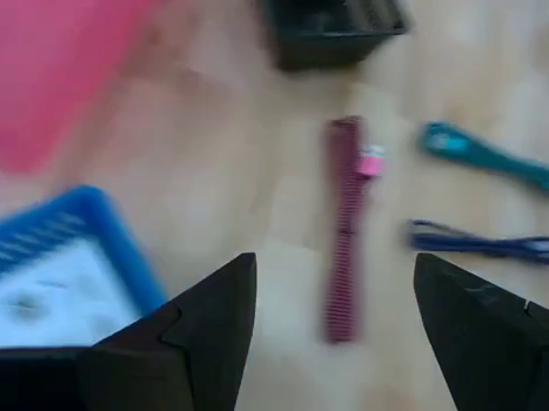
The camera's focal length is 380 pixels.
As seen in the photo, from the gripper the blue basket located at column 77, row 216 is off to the left.
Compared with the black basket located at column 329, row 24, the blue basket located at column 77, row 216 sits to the left in the photo.
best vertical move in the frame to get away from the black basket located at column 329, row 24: down
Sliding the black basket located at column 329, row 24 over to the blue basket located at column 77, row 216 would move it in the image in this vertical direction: down.
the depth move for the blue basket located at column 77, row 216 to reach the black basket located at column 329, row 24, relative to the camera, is farther
